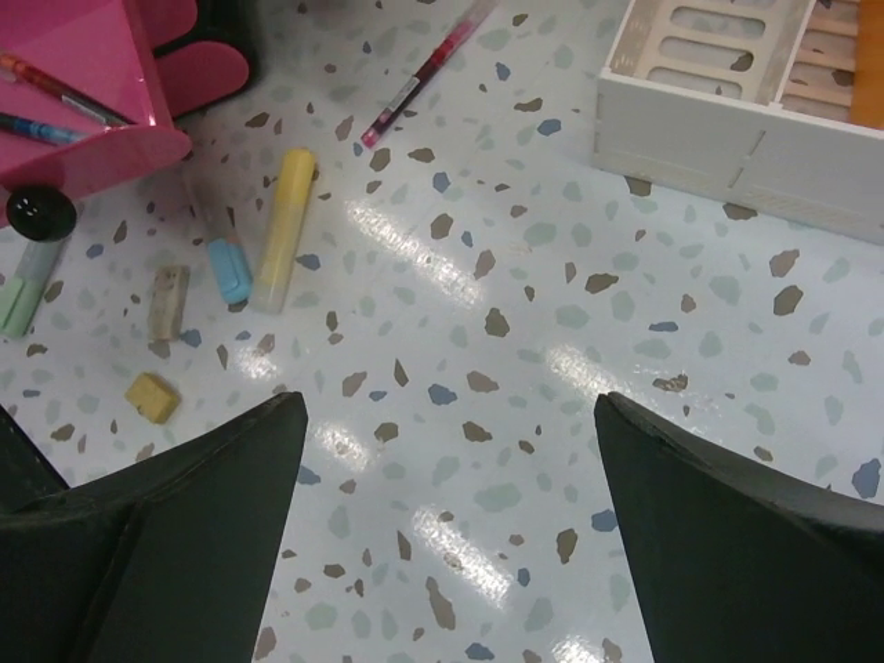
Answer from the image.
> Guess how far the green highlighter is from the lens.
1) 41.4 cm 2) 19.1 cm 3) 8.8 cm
1) 41.4 cm
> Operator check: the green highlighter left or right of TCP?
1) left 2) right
1) left
